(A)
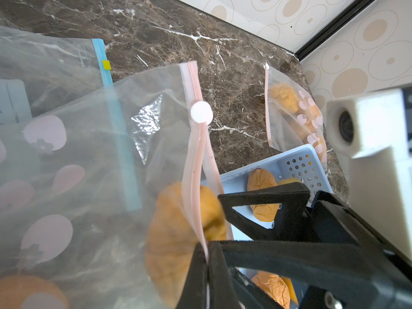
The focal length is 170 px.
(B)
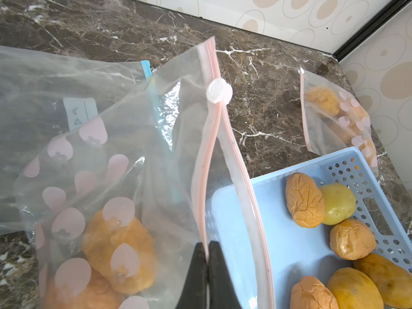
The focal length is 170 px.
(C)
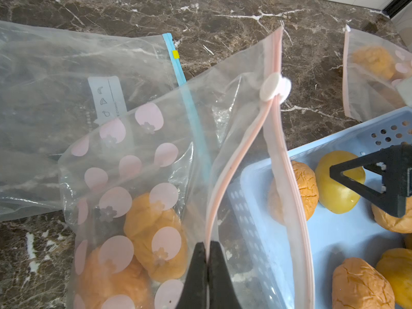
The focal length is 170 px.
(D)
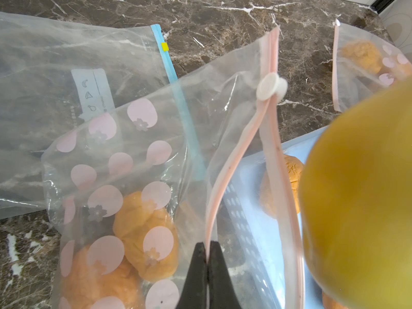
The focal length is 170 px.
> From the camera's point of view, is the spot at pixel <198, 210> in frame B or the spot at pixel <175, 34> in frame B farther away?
The spot at pixel <175, 34> in frame B.
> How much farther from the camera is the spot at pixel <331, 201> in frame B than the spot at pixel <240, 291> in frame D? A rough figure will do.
10 cm.
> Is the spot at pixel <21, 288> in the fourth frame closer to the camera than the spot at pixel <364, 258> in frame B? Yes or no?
Yes.
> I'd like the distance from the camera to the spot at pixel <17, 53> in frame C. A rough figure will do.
24 cm.
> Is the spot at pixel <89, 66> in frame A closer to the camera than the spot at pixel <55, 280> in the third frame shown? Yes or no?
No.
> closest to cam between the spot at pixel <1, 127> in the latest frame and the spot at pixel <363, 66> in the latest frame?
The spot at pixel <1, 127> in the latest frame.
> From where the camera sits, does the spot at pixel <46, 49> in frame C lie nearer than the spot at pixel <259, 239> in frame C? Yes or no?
No.
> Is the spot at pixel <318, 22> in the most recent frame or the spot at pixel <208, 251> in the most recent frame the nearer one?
The spot at pixel <208, 251> in the most recent frame.
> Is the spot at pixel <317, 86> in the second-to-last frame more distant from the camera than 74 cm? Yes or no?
No.
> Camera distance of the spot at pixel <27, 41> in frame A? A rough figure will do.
23 cm.
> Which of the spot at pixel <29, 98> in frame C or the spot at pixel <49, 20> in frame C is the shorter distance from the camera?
The spot at pixel <29, 98> in frame C.
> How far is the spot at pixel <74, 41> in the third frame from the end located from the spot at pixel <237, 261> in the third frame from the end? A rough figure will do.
41 cm.
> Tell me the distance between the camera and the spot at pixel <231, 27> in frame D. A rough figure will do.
35 cm.
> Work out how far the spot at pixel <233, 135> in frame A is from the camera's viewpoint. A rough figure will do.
38 cm.
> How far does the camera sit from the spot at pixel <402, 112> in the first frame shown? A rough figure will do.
8 cm.
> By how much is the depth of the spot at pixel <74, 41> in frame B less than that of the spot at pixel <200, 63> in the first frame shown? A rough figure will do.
9 cm.
